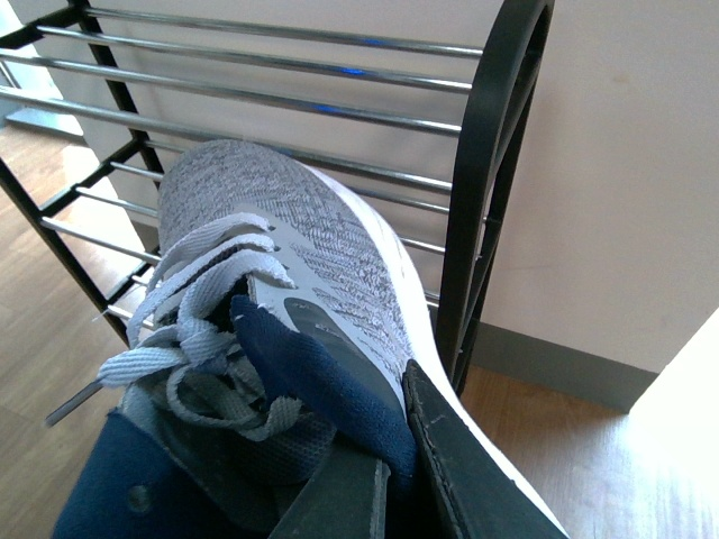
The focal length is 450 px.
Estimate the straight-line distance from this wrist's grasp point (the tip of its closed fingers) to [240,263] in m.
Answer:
0.048

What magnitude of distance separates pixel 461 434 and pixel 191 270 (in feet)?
0.276

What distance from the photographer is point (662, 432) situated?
67.0 cm

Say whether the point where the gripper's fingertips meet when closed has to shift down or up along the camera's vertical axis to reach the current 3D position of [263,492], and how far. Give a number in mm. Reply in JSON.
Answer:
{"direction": "down", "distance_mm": 28}

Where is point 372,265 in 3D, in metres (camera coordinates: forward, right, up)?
(0.143, 0.004, 0.003)

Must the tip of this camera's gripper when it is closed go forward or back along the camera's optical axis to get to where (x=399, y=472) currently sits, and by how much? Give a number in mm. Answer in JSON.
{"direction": "back", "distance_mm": 30}

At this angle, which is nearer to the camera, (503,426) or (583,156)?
(583,156)

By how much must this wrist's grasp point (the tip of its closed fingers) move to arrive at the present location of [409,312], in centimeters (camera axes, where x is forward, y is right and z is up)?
(3.5, 0.7, 1.1)

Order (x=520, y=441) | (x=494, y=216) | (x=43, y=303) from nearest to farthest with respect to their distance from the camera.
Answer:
1. (x=494, y=216)
2. (x=520, y=441)
3. (x=43, y=303)

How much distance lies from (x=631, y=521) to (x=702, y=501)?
0.107 m

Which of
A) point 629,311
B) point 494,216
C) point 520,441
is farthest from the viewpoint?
point 520,441

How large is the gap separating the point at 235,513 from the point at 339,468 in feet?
0.161

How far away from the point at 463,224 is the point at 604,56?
210 millimetres

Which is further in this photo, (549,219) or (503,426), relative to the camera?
(503,426)

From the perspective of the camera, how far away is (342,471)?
6.5 centimetres

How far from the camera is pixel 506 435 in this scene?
679 millimetres

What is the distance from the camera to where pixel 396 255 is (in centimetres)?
15.7

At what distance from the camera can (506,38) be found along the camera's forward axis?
0.217m

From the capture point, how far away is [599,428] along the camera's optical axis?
0.680 metres

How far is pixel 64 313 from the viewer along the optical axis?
0.983m

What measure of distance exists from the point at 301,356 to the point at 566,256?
467 mm

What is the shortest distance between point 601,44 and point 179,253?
0.353 meters

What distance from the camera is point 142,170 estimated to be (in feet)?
1.826

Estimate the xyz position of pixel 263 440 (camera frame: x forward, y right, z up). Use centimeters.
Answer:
(10.0, -2.2, -3.7)

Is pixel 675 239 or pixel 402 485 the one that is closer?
pixel 402 485

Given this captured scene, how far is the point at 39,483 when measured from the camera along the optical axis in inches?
27.43

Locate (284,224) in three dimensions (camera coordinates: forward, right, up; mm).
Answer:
(151, -25, 17)
